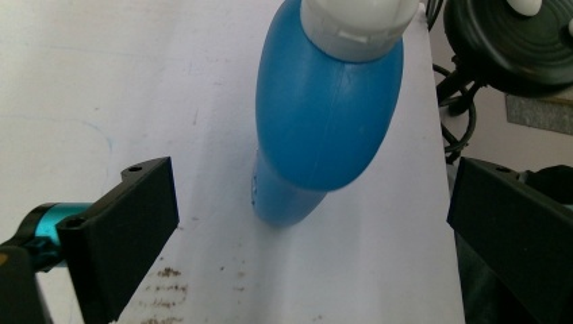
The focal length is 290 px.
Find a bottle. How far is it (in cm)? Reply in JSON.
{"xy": [329, 81], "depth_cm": 9.6}
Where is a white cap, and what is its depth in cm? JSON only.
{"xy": [354, 29], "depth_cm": 8.3}
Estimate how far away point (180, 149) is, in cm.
25.2
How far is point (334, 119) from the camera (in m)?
0.100
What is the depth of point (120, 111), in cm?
25.6
